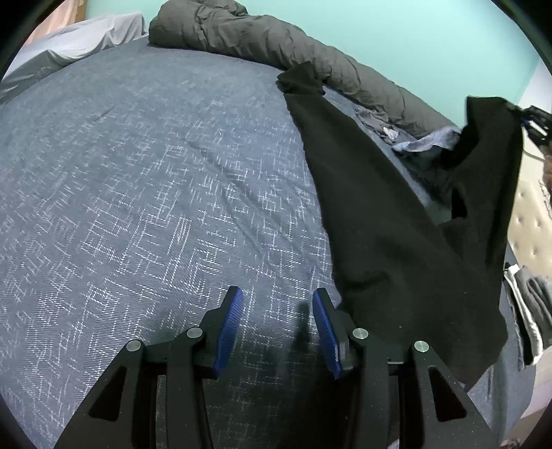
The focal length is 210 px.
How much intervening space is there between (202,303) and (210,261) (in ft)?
0.10

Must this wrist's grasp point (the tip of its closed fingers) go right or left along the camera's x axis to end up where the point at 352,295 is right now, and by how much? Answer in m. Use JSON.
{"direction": "right", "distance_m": 0.059}

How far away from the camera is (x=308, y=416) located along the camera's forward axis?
0.10m

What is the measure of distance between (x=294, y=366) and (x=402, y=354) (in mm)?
77

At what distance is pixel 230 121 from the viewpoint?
9.78 inches

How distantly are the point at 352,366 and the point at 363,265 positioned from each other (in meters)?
0.11

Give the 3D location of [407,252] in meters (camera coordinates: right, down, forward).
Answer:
(0.122, 0.015, 0.172)

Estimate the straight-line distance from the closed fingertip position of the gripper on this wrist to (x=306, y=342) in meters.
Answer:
0.04

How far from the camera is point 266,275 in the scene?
0.15 meters

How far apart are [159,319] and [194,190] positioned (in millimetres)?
104

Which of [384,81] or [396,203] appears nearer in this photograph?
[396,203]

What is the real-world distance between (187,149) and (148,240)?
0.11 m

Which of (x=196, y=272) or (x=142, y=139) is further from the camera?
(x=142, y=139)

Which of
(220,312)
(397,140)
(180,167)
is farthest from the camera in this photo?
(397,140)

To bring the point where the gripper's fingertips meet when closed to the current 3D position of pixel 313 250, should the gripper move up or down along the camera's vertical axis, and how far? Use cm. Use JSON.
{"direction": "up", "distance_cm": 2.3}

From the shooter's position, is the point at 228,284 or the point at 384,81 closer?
the point at 228,284

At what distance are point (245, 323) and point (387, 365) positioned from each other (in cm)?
9.0

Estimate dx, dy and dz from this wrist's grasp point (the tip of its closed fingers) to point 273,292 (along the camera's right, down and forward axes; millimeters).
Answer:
(-2, 3, 13)

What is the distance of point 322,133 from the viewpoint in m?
0.27

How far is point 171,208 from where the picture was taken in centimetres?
14.7

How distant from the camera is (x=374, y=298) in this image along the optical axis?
0.482 ft

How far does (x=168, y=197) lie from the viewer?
0.15 m

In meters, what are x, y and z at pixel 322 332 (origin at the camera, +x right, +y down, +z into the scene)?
(0.022, 0.045, 0.092)

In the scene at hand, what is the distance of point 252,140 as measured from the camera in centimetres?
23.6

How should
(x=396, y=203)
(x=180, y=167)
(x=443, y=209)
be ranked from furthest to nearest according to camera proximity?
(x=443, y=209) > (x=396, y=203) > (x=180, y=167)

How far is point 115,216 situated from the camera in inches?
4.89

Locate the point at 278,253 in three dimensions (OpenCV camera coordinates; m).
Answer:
(0.002, 0.012, 0.161)
